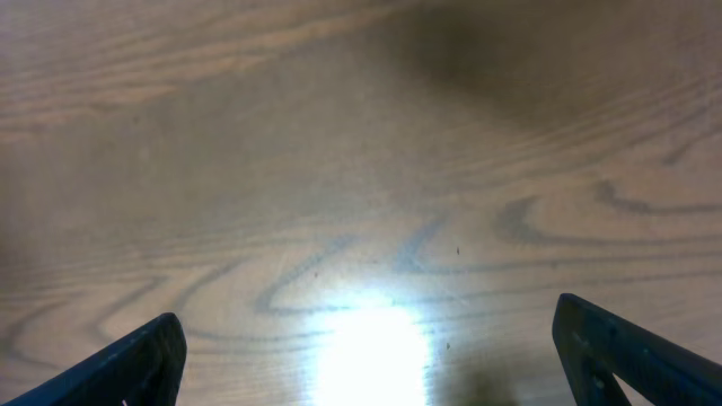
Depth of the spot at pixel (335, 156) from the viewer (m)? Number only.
0.331

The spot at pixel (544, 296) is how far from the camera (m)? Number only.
0.301

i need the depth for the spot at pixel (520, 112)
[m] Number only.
0.304

